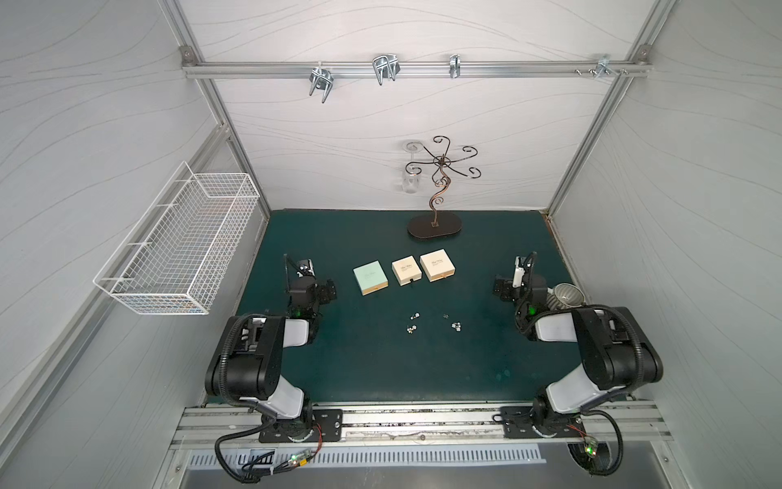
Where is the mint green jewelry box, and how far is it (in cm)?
(370, 277), 99.8 cm
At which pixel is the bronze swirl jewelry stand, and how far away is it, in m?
(443, 172), 0.988 m
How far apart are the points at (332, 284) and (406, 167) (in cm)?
41.8
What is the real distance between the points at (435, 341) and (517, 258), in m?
0.346
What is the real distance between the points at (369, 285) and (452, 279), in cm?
29.0
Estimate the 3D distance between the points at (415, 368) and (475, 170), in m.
0.618
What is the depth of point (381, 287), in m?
0.979
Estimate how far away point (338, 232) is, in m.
1.182
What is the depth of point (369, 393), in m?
0.800
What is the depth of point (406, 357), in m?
0.869
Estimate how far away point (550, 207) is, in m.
1.251
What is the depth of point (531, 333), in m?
0.717
